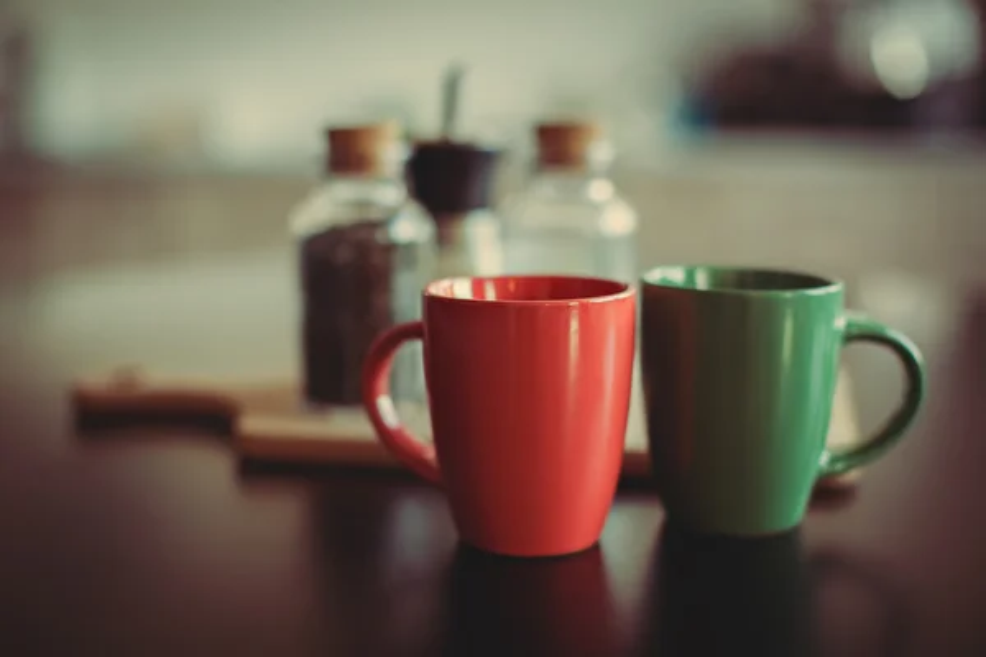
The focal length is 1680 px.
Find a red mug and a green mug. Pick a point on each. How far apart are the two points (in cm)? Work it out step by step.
Red mug: pixel (518, 404), depth ≈ 71.5 cm
Green mug: pixel (750, 391), depth ≈ 74.1 cm
Gap in the image plane ≈ 10.3 cm
Depth gap = 74.1 − 71.5 = 2.6 cm
Total distance = √(gap in the image plane² + depth gap²) = √(10.3² + 2.6²) = 10.6 cm
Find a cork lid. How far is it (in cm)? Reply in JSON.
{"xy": [363, 147], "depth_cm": 88.7}
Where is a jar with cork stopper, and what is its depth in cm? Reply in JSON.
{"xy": [360, 266], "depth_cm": 89.5}
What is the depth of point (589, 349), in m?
0.72
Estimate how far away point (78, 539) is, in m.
0.74
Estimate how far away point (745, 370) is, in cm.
74.0
